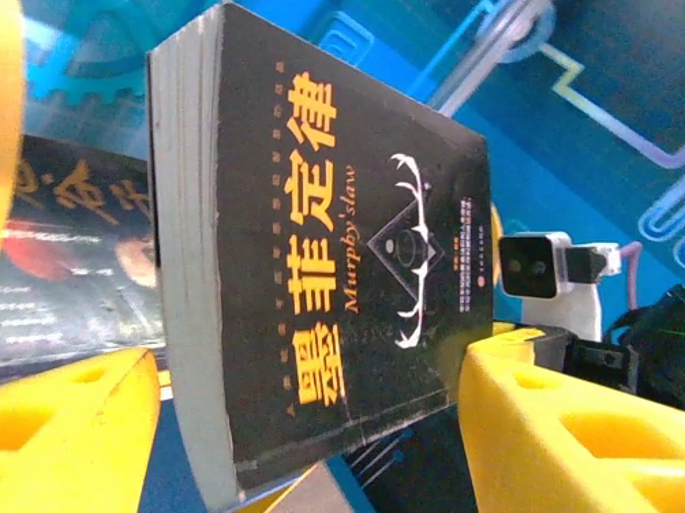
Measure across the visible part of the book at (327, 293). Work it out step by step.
True size ≈ 13.9 cm
Edge pixels: (310, 46), (339, 451)
Size in pixels = √((339 − 310)² + (451 − 46)²) = 406 px
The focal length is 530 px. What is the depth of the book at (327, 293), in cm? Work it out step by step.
Depth = focal length × true size / size in pixels = 530 × 13.9 / 406 = 18.1 cm
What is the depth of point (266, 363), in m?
0.157
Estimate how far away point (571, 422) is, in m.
0.068
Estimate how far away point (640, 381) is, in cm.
34.8
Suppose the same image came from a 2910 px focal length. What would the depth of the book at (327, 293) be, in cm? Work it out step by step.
Depth = focal length × true size / size in pixels = 2910 × 13.9 / 406 = 99.6 cm
